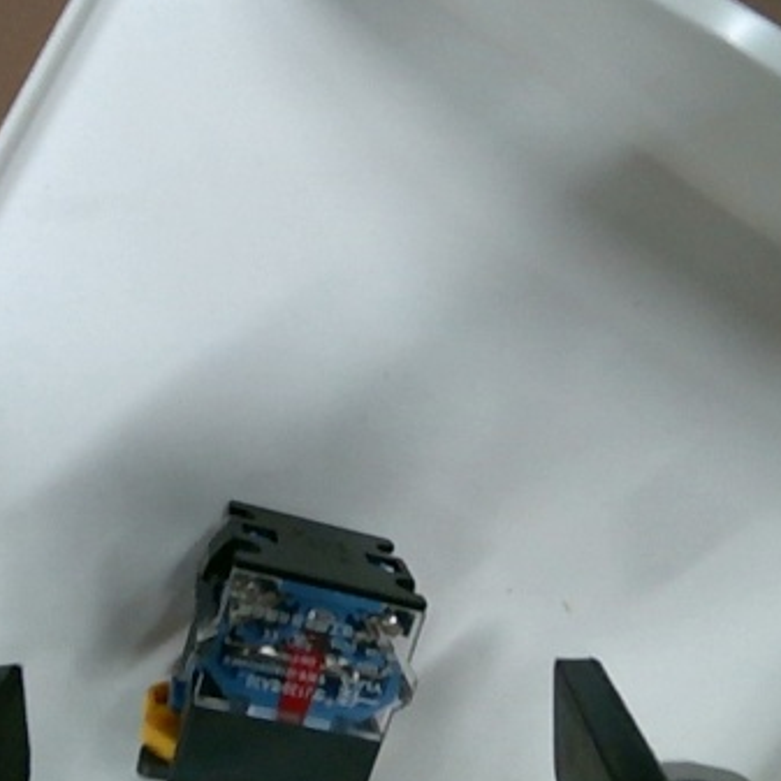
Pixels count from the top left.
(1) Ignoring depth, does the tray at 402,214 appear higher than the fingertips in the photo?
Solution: Yes
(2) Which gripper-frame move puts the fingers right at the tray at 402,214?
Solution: Right: 2.0 centimetres, then up: 8.4 centimetres, then forward: 0.4 centimetres
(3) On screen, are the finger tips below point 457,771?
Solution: No
